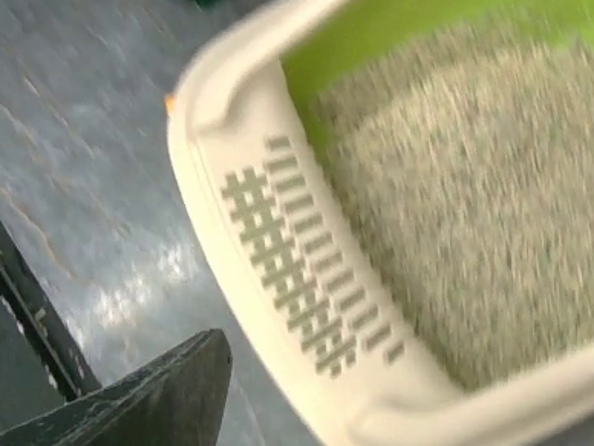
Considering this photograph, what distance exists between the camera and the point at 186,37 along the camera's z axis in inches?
19.46

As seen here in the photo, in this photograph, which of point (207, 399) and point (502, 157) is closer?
point (207, 399)

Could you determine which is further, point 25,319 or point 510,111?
point 25,319

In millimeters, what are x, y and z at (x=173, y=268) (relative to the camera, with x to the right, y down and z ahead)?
(-79, 32, 464)

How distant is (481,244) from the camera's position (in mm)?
403

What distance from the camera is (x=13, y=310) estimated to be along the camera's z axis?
475mm

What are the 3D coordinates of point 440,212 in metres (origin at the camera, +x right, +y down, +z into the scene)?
(0.092, -0.007, 0.412)

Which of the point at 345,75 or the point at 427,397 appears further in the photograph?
the point at 345,75

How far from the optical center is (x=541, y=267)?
396 mm

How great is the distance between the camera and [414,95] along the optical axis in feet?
1.43

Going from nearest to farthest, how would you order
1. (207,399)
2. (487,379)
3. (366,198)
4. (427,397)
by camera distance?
(207,399) → (427,397) → (487,379) → (366,198)

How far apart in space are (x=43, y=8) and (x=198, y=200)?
0.23 meters

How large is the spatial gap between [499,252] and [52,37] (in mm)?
345

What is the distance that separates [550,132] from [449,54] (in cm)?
8.9

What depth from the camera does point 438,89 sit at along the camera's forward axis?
432 mm

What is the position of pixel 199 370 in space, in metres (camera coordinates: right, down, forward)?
(-0.018, 0.029, 0.133)

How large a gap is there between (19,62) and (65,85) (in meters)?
0.04

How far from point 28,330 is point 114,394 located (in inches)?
15.37

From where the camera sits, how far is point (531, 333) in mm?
392

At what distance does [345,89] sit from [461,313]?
0.17 meters

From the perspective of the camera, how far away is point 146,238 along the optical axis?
18.53 inches

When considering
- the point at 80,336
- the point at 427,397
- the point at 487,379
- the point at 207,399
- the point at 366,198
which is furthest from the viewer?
the point at 80,336

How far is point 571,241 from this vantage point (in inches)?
15.65
